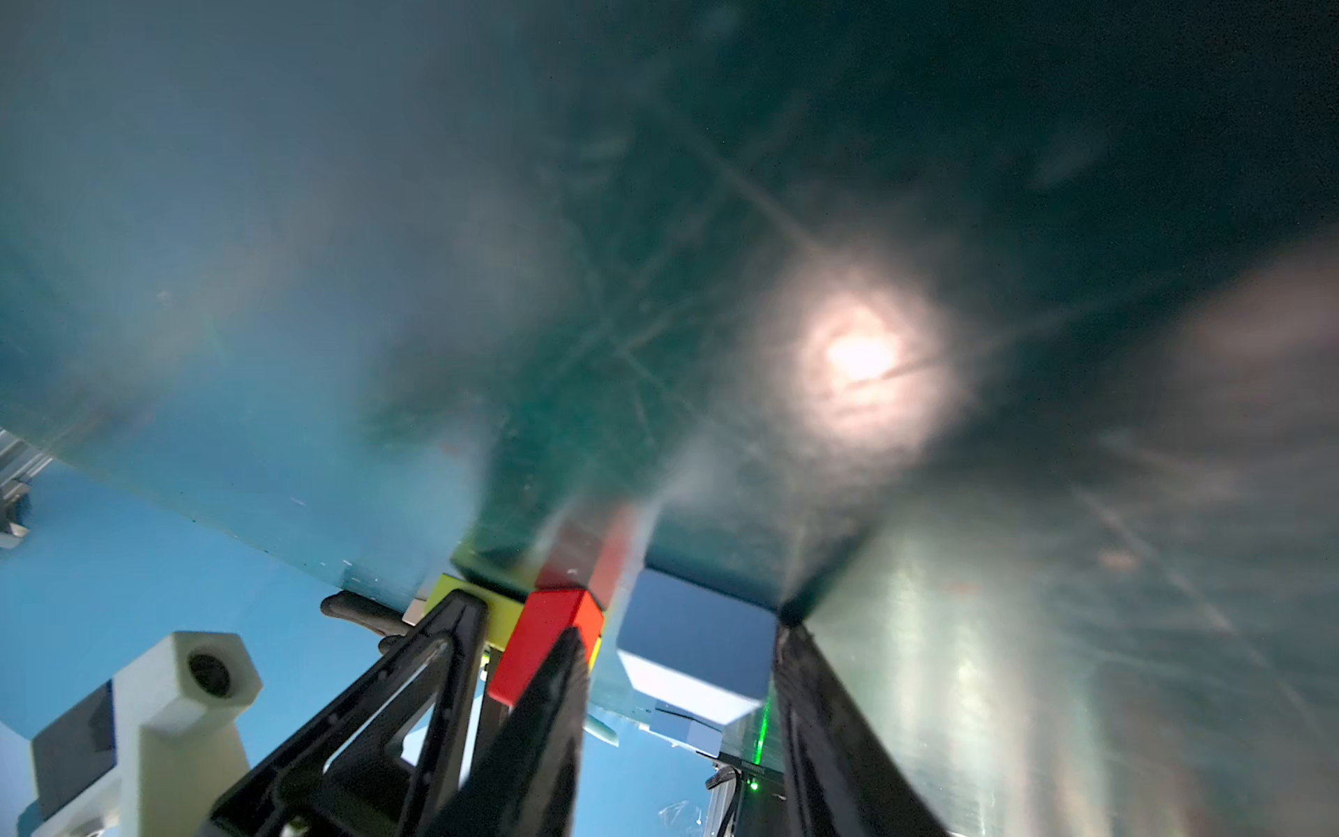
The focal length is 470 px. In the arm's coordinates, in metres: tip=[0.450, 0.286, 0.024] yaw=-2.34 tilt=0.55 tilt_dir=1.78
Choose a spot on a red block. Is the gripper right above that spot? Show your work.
Red block: at (555, 608)
Going straight down, the gripper lands at: (708, 610)
Error right in the picture ≈ -0.042 m
Error up in the picture ≈ -0.034 m
Picture right, in the arm's axes = (cos(yaw), sin(yaw)) = (cos(-2.34), sin(-2.34)) = (-0.696, -0.718)
Picture up, in the arm's axes = (-sin(yaw), cos(yaw)) = (0.718, -0.696)
Move = error right · picture right + error up · picture up = -0.042 · (-0.696, -0.718) + (-0.034) · (0.718, -0.696) = (0.005, 0.054) m
Target = tip + move = (0.450, 0.286) + (0.005, 0.054) = (0.455, 0.340) m
Distance to move = √(0.005² + 0.054²) = 0.054 m
Lined up (within 0.02 m)? 0.054 ≥ 0.02, so no
